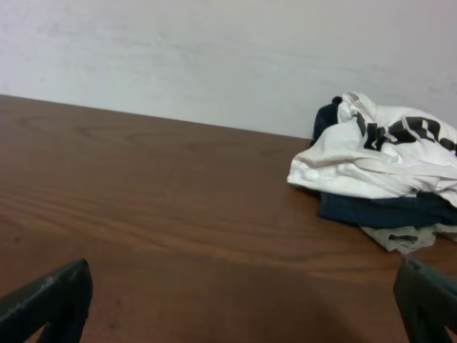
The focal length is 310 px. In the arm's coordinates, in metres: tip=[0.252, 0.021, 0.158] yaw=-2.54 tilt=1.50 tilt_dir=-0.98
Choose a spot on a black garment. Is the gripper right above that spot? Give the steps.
Black garment: pixel (422, 211)
Going straight down, the gripper lands: below the image
Gap right in the image ≈ 0.221 m
Gap up in the image ≈ 0.228 m
Image right, in the arm's axes = (cos(yaw), sin(yaw)) = (cos(-2.54), sin(-2.54)) = (-0.824, -0.566)
Image up, in the arm's axes = (-sin(yaw), cos(yaw)) = (0.566, -0.824)
Move = gap right × image right + gap up × image up = 0.221 × (-0.824, -0.566) + 0.228 × (0.566, -0.824) = (-0.053, -0.313) m
Goal = tip + move = (0.252, 0.021) + (-0.053, -0.313) = (0.199, -0.292) m
Distance to move = √((-0.053)² + (-0.313)²) = 0.317 m
Lined up (within 0.02 m)? 0.317 ≥ 0.02, so no
